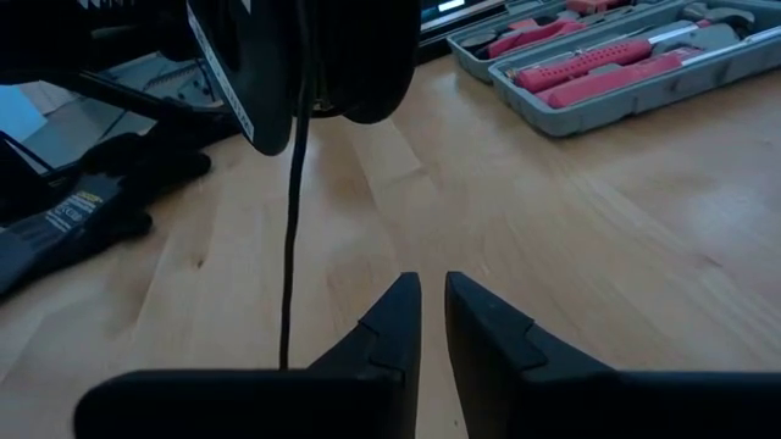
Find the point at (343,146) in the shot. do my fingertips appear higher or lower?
lower
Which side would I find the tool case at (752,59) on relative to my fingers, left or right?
right
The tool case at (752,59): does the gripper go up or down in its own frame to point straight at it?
up
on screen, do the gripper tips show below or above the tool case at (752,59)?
below
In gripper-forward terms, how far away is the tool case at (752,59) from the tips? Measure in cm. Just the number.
18.7
